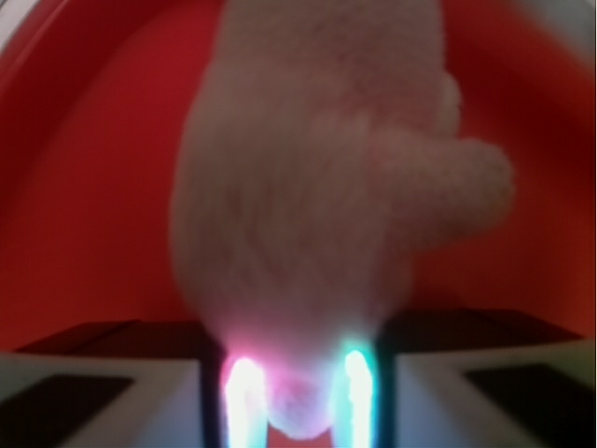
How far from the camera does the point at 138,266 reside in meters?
0.084

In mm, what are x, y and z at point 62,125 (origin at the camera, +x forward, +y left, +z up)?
(87, 66, 31)

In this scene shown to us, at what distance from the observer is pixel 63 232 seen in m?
0.087

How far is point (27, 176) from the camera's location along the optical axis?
0.286ft

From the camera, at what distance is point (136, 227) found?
0.276ft

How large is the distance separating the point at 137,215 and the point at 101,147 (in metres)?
0.023

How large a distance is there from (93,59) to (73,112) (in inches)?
0.66

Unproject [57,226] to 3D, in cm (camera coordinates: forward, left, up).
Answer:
(8.7, 6.7, 0.1)

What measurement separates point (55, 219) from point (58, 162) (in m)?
0.017

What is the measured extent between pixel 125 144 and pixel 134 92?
0.050 ft

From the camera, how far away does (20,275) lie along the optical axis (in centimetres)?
8.7

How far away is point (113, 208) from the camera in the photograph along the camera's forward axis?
0.085 meters

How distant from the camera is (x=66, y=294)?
8.6 cm

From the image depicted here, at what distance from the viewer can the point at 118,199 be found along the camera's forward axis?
0.085m

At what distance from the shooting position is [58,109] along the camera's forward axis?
3.39 inches

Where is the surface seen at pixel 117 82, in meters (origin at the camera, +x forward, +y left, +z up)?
(0.086, 0.048, 0.042)

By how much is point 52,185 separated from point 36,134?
1.6 cm
